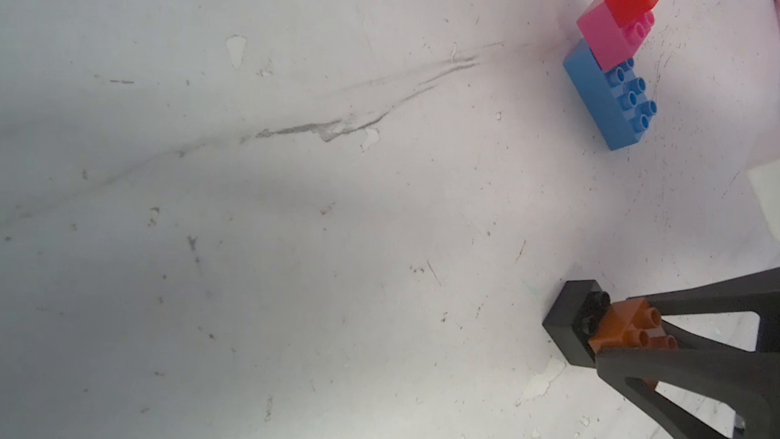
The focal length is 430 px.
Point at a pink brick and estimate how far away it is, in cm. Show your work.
Position in the image: (613, 41)
Edge pixels: (585, 11), (638, 48)
Apparent span = sqrt((638 - 585)^2 + (48 - 11)^2) = 65 px
Actual span ≈ 3.4 cm
Distance = focal length * actual span / apparent span = 430 * 3.4 / 65 = 22.5 cm
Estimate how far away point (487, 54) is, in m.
0.221
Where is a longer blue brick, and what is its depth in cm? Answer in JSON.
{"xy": [613, 91], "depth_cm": 25.3}
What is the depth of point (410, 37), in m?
0.195
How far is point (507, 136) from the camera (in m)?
0.224
